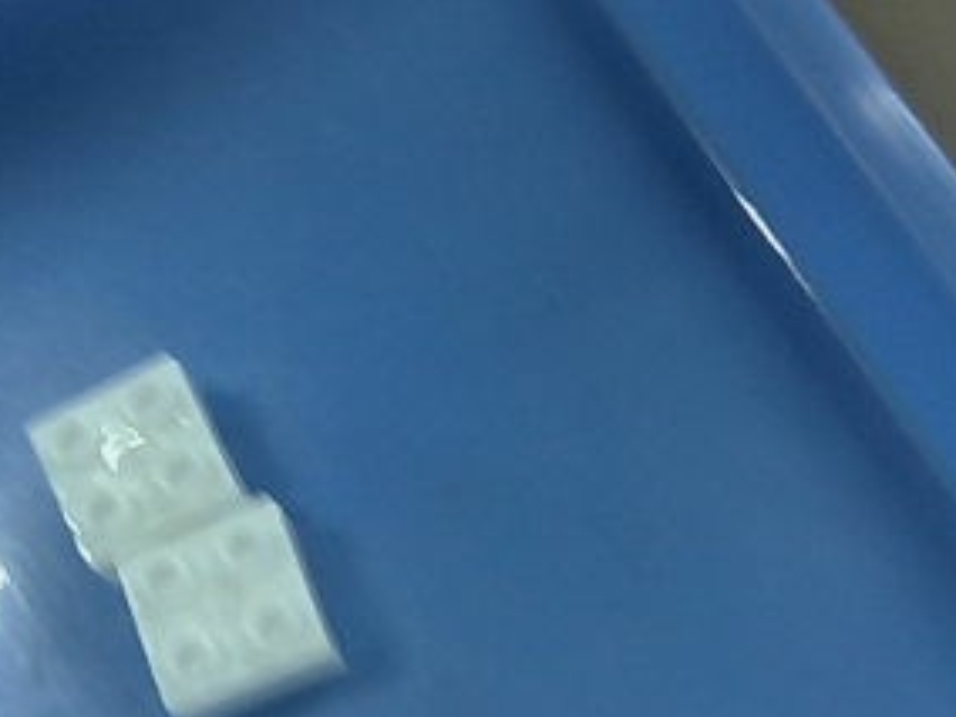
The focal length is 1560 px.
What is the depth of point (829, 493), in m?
0.295
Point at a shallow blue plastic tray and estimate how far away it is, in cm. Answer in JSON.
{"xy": [334, 45], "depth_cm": 33.8}
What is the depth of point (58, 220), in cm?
33.5
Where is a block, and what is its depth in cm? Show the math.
Position in the image: (223, 600)
Edge pixels: (195, 534), (260, 700)
Size in pixels = √((260 - 195)² + (700 - 534)²) = 178 px
Physical size ≈ 3.3 cm
Distance = focal length · physical size / size in pixels = 1560 · 3.3 / 178 = 28.9 cm
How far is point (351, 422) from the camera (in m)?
0.313
